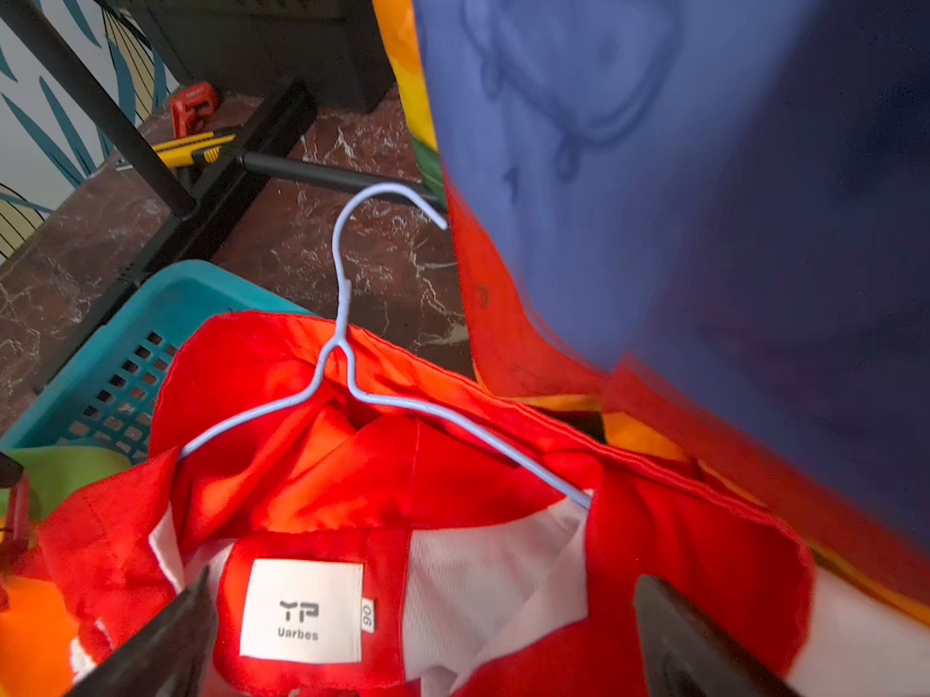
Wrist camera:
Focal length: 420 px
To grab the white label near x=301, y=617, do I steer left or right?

left

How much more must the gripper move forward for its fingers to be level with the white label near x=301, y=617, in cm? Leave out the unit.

3

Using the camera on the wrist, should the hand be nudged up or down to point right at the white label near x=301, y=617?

down

